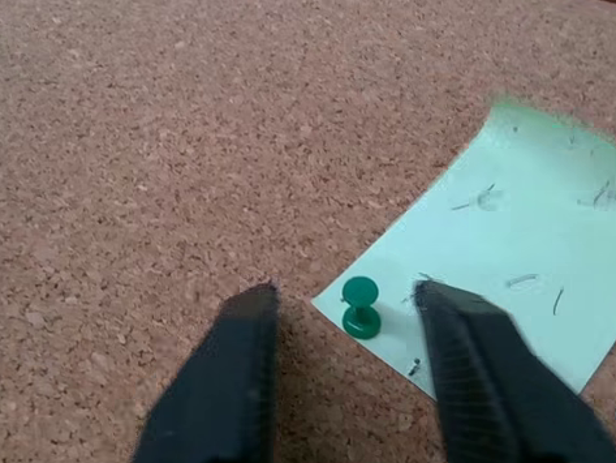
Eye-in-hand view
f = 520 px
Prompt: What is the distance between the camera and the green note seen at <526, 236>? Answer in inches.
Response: 4.5

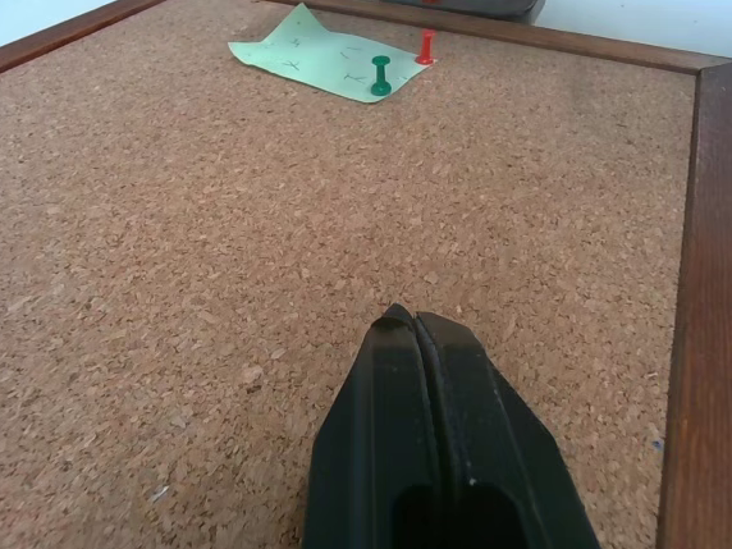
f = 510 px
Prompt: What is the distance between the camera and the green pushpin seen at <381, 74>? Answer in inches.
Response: 7.4

